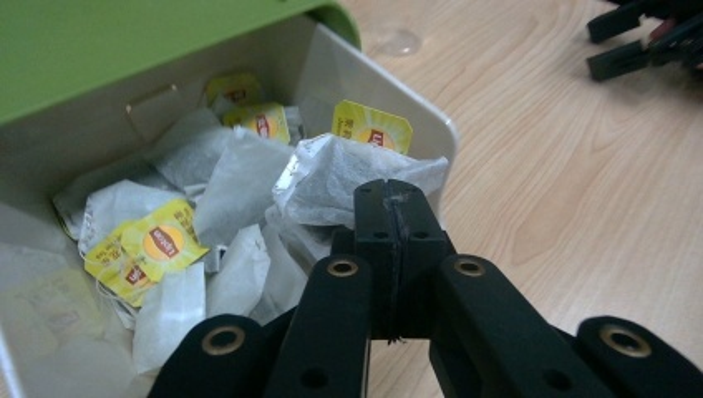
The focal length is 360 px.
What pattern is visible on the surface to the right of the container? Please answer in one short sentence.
The surface displays a light wood-grain pattern.

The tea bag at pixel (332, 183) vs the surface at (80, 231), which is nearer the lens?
the tea bag at pixel (332, 183)

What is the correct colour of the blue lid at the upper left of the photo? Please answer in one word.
Green.

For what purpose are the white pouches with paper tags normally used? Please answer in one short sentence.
They are normally steeped in hot water to make tea.

